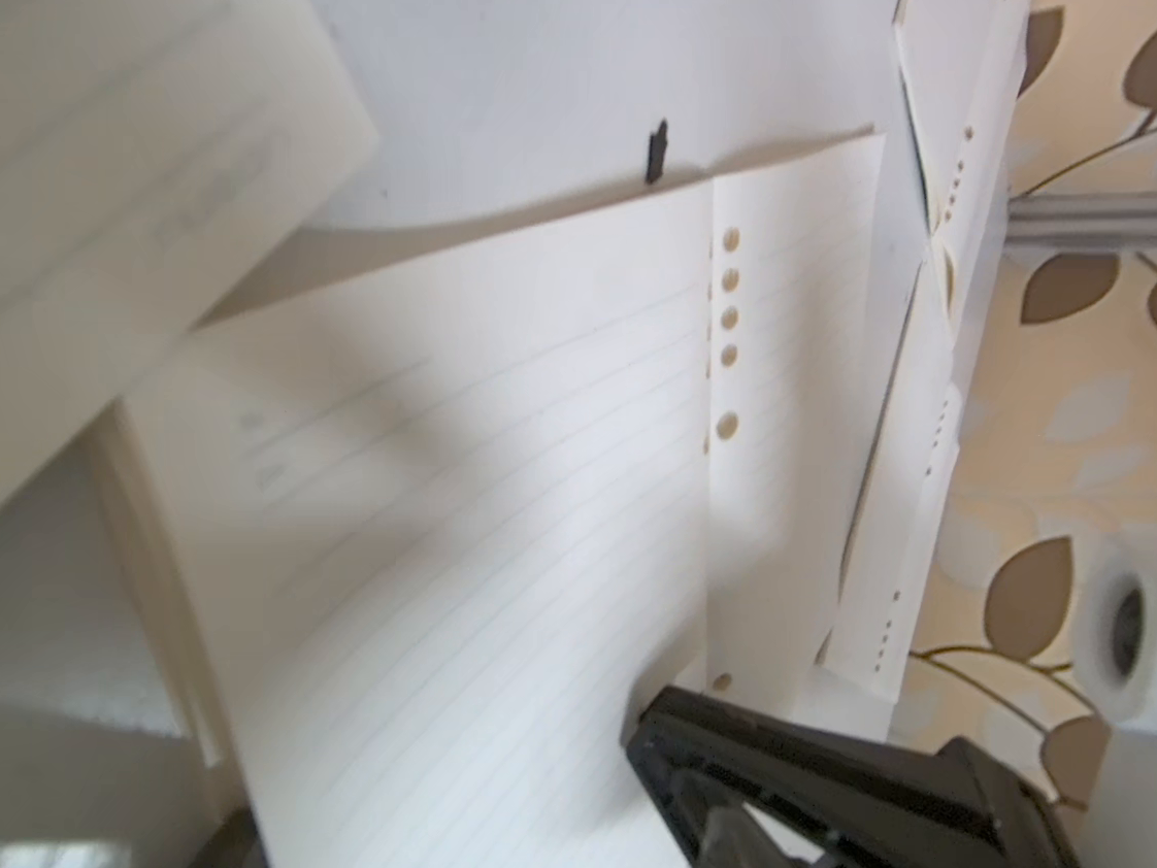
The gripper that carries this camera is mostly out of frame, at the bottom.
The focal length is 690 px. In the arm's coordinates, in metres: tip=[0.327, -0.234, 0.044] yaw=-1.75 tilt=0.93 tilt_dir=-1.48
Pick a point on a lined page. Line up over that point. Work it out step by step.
Lined page: pixel (422, 442)
Going straight down, the gripper lands at: (356, 759)
Gap right in the image ≈ 0.015 m
Gap up in the image ≈ 0.046 m
Image right, in the arm's axes = (cos(yaw), sin(yaw)) = (cos(-1.75), sin(-1.75)) = (-0.178, -0.984)
Image up, in the arm's axes = (-sin(yaw), cos(yaw)) = (0.984, -0.178)
Move = gap right × image right + gap up × image up = 0.015 × (-0.178, -0.984) + 0.046 × (0.984, -0.178) = (0.043, -0.023) m
New position = tip + move = (0.327, -0.234) + (0.043, -0.023) = (0.370, -0.257) m
Distance to move = √(0.043² + (-0.023)²) = 0.049 m
Lined up before the move (within 0.02 m)? 0.049 ≥ 0.02, so no
